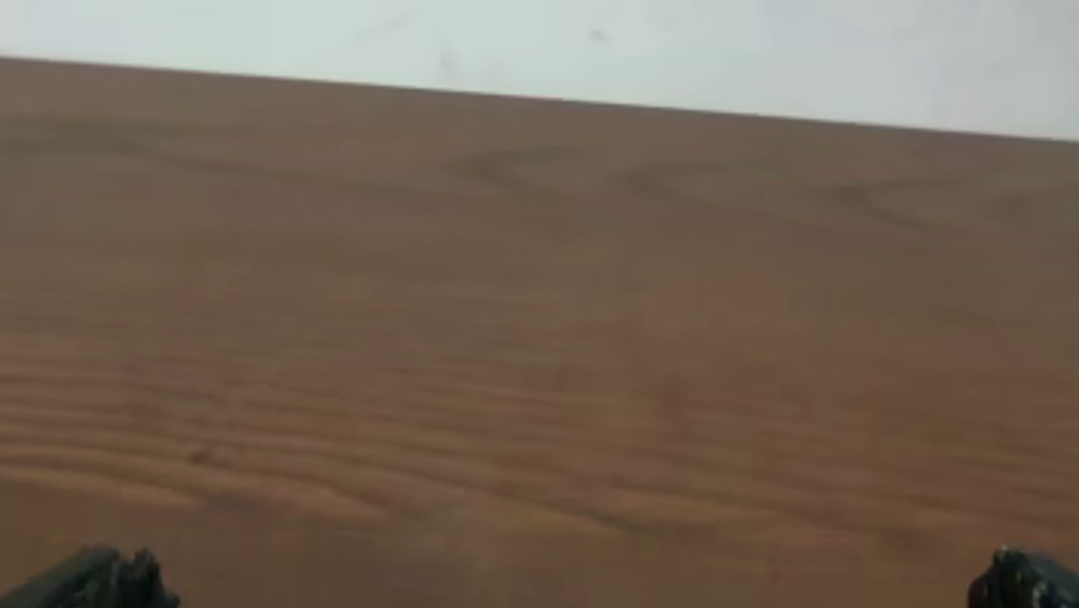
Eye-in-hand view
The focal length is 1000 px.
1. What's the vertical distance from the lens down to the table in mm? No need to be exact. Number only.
242
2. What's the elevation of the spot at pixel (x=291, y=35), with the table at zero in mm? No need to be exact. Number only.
26
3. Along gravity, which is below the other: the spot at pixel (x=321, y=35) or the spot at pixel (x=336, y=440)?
spot at pixel (x=336, y=440)
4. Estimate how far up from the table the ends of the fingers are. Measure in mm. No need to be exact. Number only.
164
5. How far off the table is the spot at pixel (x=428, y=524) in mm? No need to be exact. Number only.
0
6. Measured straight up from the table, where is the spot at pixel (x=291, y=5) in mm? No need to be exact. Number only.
45
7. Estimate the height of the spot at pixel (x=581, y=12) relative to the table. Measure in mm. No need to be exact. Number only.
55
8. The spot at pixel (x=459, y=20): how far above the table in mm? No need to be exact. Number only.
44
